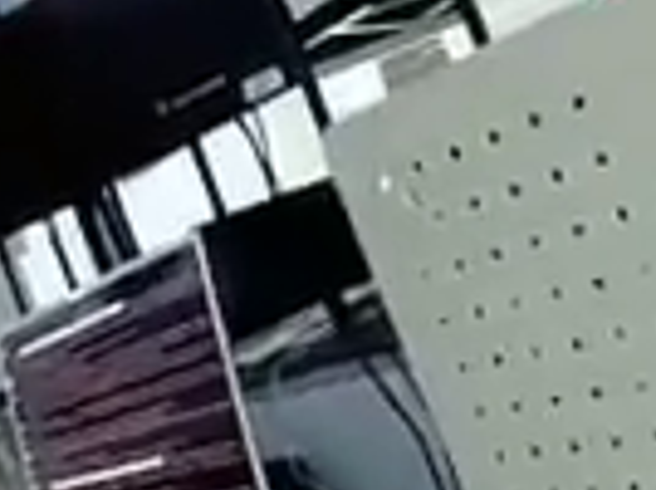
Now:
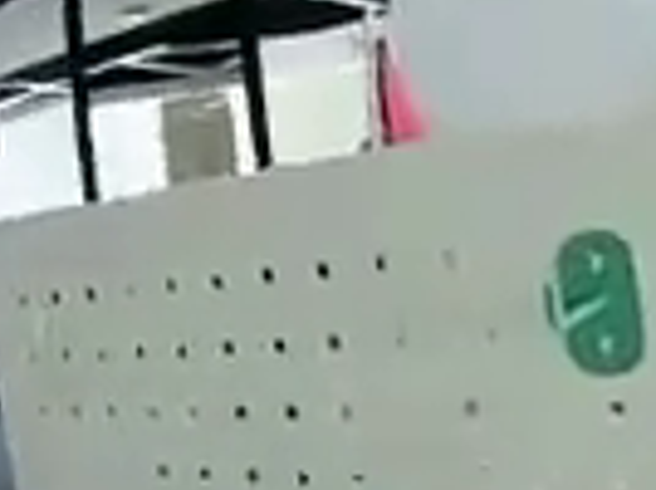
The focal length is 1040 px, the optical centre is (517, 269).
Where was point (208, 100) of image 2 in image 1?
[423, 49]
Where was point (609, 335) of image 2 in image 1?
out of view
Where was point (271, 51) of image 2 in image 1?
out of view
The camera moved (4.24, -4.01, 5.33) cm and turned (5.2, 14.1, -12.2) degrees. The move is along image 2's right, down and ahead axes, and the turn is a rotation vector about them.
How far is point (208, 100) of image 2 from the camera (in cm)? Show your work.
Match in image 1: (423, 49)
Lens distortion: too large to triangulate
Depth ~ 418.7 cm
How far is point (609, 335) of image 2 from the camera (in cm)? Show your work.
Match in image 1: out of view, so can't triangulate
Depth ~ 31.8 cm
